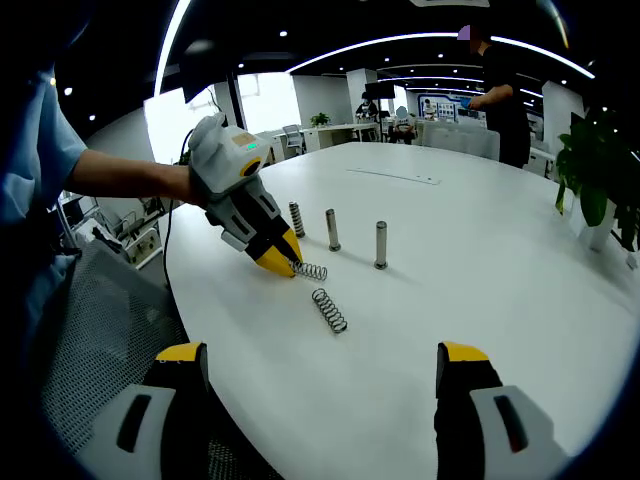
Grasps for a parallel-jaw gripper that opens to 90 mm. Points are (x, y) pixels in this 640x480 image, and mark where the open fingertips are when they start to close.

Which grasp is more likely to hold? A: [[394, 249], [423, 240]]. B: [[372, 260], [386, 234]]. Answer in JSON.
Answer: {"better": "B", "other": "finger_hits_object"}

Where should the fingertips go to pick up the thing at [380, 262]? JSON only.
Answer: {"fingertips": [[360, 241], [404, 252]]}

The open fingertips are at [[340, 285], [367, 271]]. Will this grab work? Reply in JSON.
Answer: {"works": false, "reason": "misses"}

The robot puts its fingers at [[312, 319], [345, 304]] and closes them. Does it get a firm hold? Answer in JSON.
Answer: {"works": true}

